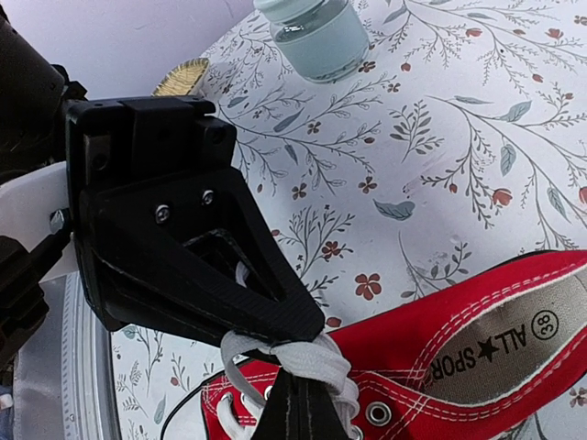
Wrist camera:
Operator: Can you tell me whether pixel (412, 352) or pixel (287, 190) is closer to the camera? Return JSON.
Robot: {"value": "pixel (412, 352)"}
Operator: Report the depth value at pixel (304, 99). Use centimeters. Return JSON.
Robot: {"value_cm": 28.4}
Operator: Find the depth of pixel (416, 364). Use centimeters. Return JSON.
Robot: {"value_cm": 9.3}
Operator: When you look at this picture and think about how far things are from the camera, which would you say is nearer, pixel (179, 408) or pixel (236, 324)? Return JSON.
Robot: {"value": "pixel (236, 324)"}
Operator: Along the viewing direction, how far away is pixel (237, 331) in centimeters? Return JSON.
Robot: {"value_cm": 9.2}
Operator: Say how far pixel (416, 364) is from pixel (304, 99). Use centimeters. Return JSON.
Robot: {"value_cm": 25.3}
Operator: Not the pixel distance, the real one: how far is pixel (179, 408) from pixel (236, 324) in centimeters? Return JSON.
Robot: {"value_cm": 11.7}
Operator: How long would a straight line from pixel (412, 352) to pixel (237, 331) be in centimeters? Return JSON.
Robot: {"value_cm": 5.9}
